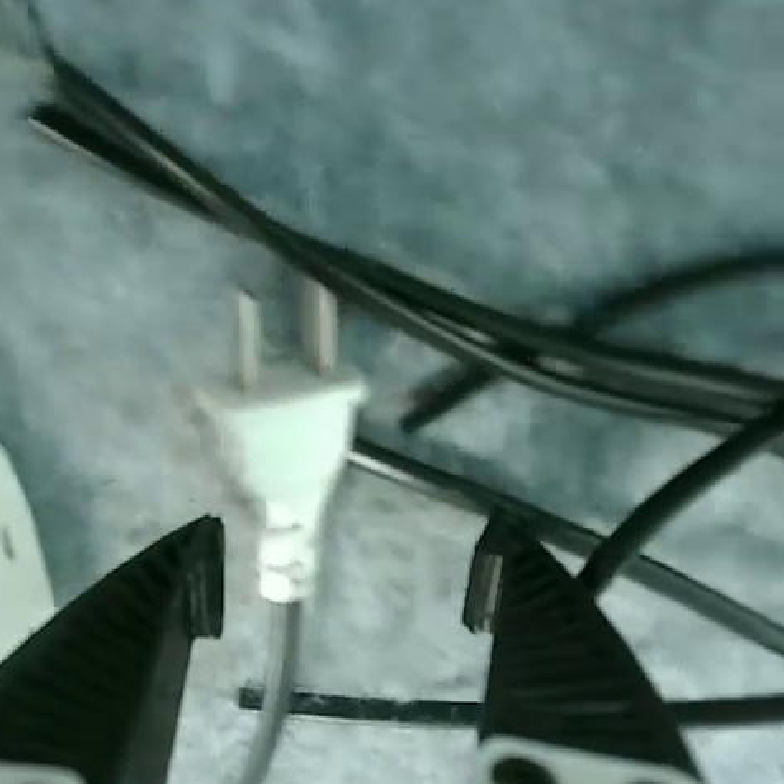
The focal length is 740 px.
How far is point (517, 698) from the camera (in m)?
0.086
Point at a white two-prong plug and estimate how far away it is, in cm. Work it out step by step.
Pixel: (286, 416)
Endpoints: (226, 460), (353, 423)
Span in the image = √((353 − 226)² + (460 − 423)²) = 132 px
Real span ≈ 2.4 cm
Distance from the camera = focal length × real span / span in the image = 740 × 2.4 / 132 = 13.5 cm
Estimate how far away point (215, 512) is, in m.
0.142
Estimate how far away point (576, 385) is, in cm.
11.9
